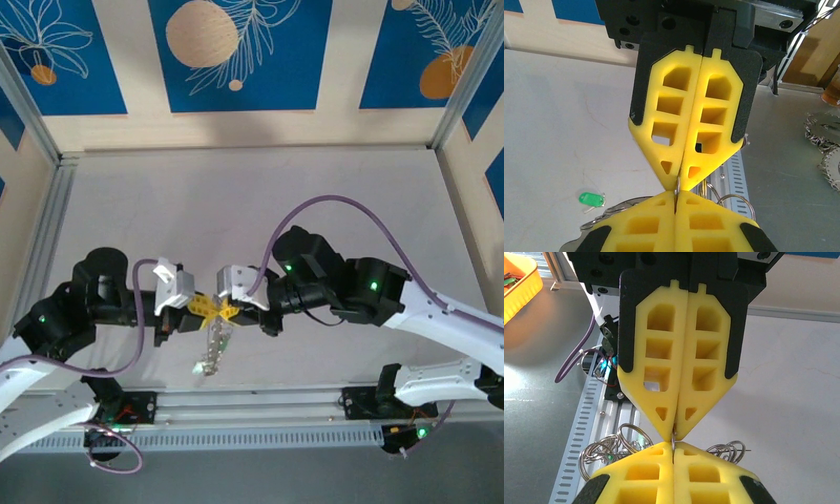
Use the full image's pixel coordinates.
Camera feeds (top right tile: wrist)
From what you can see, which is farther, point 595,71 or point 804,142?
point 595,71

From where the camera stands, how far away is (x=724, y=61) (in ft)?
0.28

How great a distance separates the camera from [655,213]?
0.236ft

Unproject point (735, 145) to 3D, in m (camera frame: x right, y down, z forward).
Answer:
(0.028, 0.009, 0.091)

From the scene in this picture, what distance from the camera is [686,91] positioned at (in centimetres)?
8.6

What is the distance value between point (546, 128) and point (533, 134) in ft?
0.10

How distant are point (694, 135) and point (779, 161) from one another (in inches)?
19.85

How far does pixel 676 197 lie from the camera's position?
0.08 meters

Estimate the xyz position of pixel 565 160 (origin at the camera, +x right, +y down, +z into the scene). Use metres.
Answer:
(-0.235, 0.077, 0.452)

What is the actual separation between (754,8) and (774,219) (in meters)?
0.43

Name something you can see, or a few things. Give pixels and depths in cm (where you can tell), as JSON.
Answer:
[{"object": "keyring", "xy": [677, 184]}, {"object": "green key tag", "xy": [592, 198], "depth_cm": 39.5}]

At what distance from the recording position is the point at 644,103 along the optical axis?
0.09 metres

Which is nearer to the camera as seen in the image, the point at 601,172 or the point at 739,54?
the point at 739,54

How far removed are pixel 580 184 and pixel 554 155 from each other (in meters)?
0.10

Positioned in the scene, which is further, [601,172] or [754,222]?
[601,172]

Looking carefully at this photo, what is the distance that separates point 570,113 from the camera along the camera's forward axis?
557mm

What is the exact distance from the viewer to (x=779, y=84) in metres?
0.76

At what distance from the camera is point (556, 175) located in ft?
1.40
